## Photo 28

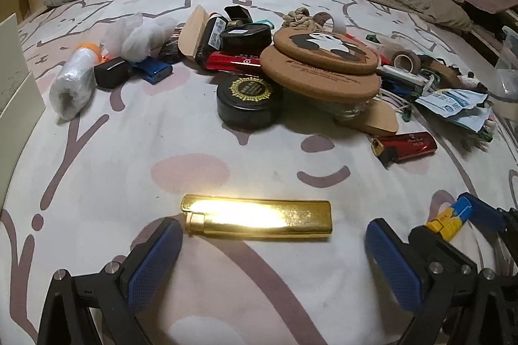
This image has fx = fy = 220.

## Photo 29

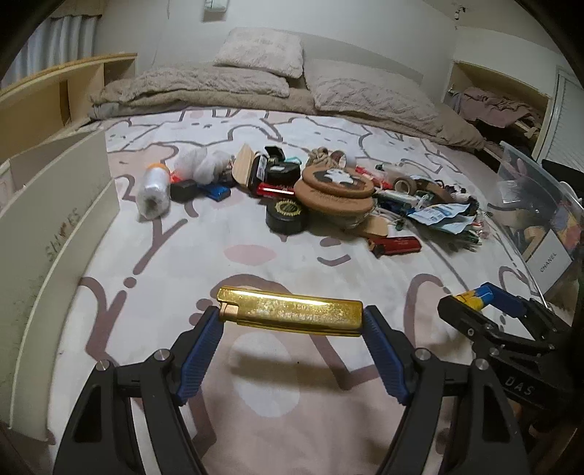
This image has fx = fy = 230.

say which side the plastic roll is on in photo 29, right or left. left
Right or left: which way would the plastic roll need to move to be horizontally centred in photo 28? left
